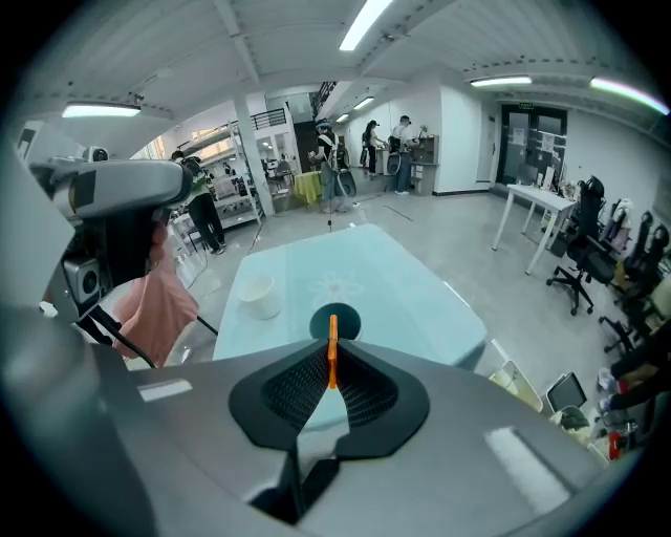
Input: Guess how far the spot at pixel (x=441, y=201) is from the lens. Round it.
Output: 273 cm
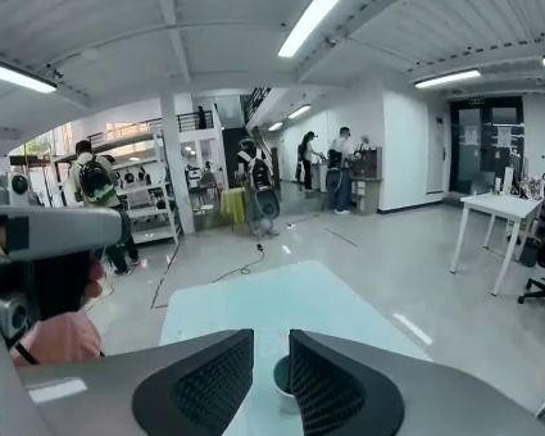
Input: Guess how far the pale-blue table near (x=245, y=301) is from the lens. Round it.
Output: 60 cm
